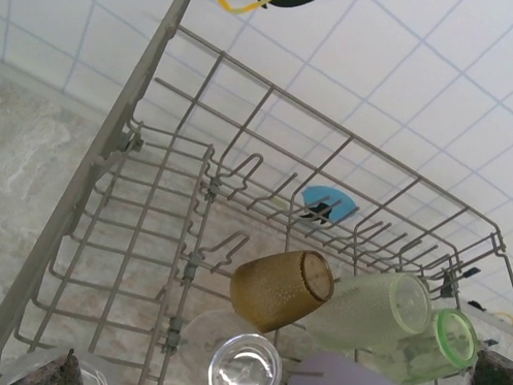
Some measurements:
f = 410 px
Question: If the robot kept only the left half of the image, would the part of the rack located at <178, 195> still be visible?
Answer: yes

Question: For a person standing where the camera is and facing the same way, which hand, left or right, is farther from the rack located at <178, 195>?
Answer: right

